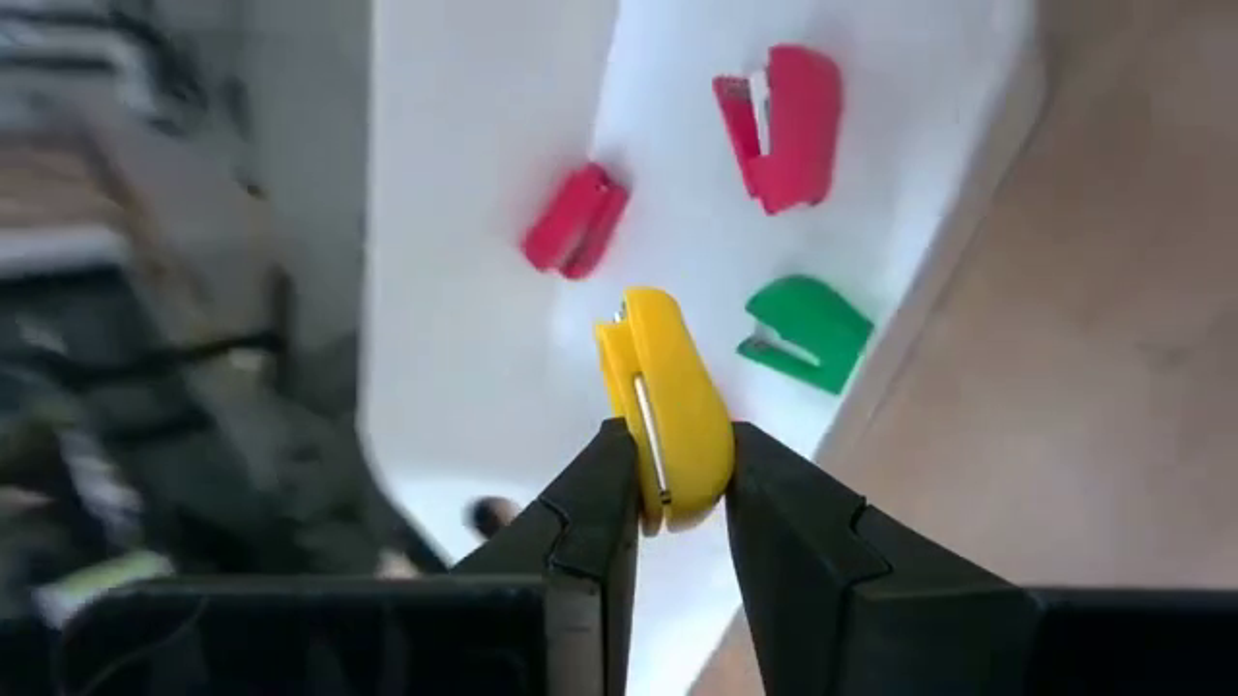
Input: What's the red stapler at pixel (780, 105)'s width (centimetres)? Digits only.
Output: 2.9
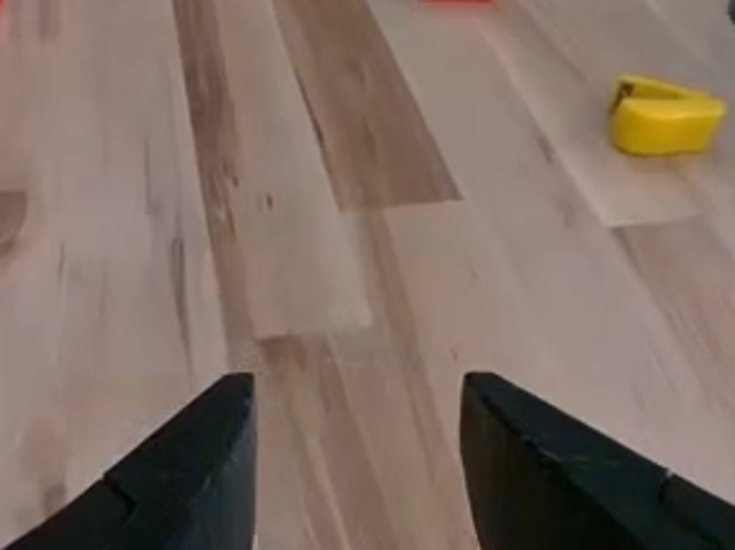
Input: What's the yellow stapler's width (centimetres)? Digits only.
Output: 3.9
